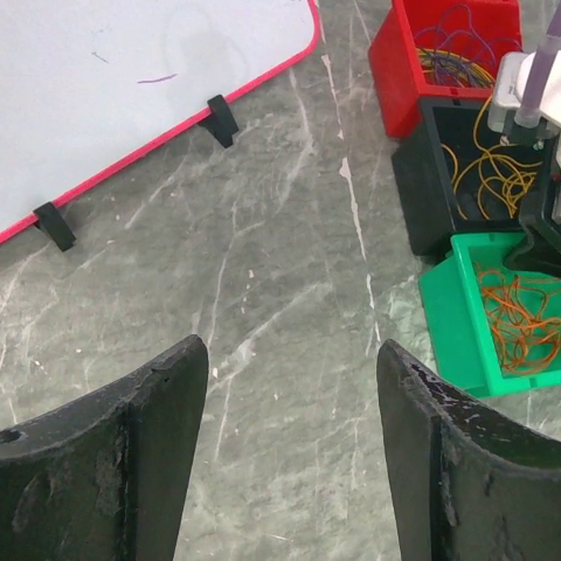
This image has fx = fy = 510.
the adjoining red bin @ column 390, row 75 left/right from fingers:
right by 7.5 cm
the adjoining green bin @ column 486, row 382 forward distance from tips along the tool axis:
9.1 cm
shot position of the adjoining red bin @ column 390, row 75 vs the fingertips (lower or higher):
higher
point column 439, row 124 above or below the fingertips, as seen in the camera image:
above
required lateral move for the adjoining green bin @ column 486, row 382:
right
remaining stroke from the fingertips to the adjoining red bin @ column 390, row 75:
35.8 cm
